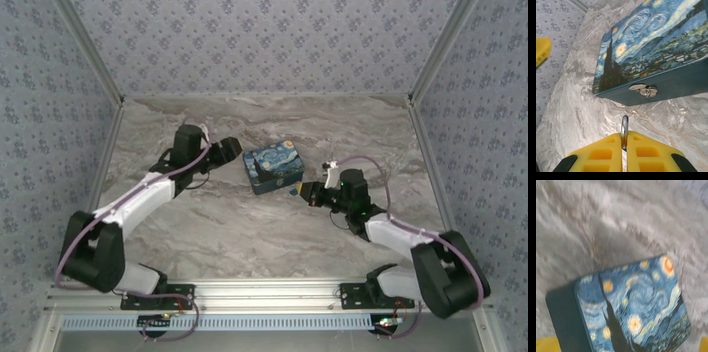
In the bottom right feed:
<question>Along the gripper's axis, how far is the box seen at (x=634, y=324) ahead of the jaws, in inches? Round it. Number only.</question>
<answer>4</answer>
